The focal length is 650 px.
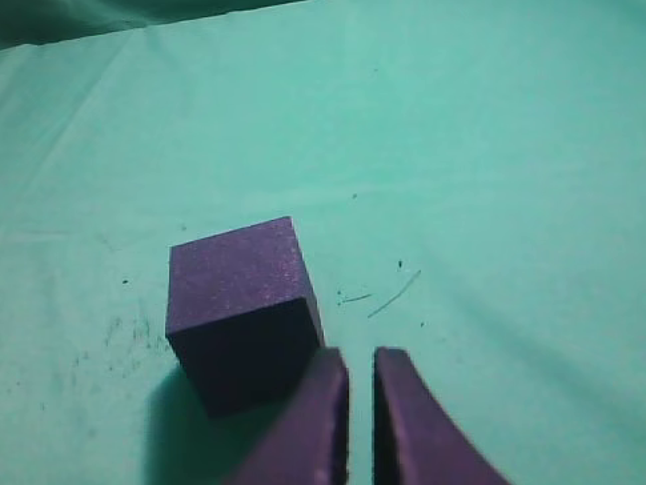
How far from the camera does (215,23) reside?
2.175 feet

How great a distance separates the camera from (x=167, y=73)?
59.1 cm

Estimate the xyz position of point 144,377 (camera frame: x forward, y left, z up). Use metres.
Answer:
(0.318, 0.083, -0.063)

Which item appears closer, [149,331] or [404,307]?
[404,307]

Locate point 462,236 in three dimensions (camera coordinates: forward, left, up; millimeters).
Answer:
(343, -74, 3)

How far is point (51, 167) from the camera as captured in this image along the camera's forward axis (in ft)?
1.640

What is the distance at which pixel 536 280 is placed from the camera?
309mm

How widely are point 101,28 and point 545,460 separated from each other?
2.209ft

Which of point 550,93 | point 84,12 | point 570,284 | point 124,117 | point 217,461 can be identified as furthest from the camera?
point 84,12

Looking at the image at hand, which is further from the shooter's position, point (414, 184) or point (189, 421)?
point (414, 184)

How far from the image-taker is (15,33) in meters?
0.747

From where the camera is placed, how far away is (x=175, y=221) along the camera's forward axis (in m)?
0.411

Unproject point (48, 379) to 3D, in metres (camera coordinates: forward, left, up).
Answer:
(0.332, 0.133, -0.066)

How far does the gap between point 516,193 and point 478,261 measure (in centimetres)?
5.8

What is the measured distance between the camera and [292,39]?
1.941ft

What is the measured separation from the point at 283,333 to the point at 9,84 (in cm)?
51.8

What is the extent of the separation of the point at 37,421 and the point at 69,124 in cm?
30.7

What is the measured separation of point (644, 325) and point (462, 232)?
101mm

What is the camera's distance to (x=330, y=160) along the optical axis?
42.6 cm

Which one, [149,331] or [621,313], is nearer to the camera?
[621,313]

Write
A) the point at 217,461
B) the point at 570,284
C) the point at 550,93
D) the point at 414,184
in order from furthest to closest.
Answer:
the point at 550,93, the point at 414,184, the point at 570,284, the point at 217,461

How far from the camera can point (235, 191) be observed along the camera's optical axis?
0.423m

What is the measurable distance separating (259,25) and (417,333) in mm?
429
